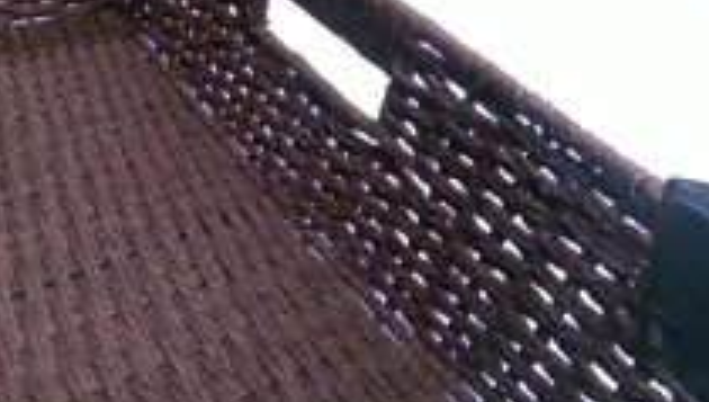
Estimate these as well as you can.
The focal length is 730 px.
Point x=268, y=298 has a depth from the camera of 30 cm.
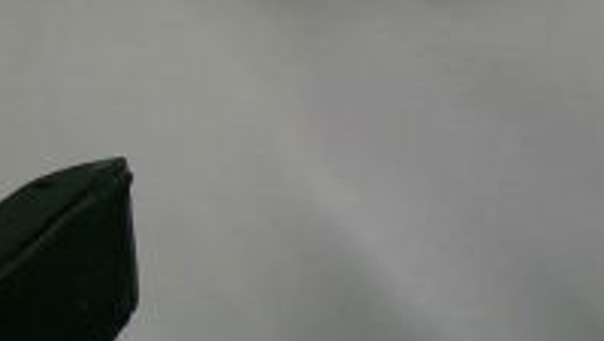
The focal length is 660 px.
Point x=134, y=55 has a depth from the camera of 20 cm.
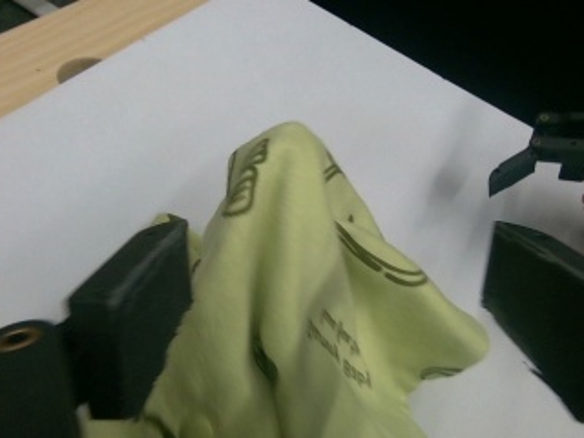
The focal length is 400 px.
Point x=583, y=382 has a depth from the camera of 7 cm.
